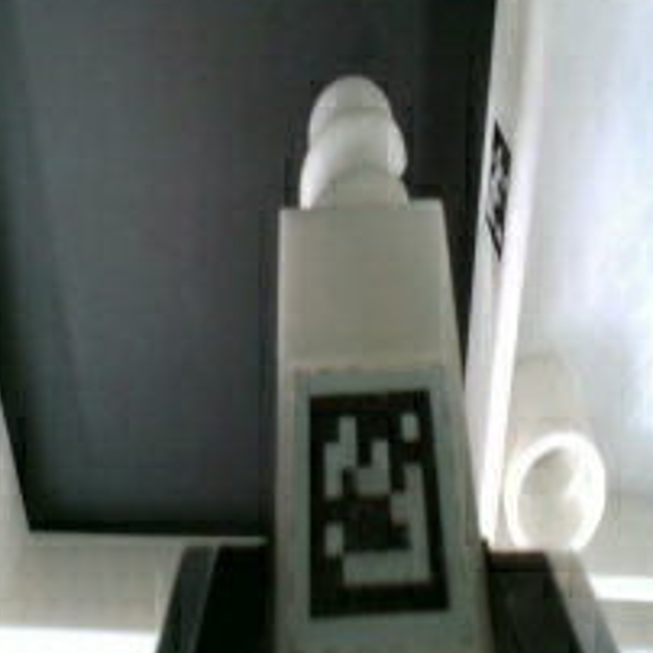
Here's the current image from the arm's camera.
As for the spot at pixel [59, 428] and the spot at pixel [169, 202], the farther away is the spot at pixel [59, 428].
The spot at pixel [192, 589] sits 76 millimeters from the camera.
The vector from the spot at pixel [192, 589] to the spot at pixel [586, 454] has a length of 141 millimeters.
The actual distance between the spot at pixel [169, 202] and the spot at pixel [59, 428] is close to 78 millimeters.
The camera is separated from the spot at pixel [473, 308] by 180 millimeters.
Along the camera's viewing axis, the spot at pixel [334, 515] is 72 millimeters out.
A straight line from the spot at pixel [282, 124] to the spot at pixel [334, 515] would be 114 millimeters long.
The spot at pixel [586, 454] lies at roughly 169 millimeters from the camera.
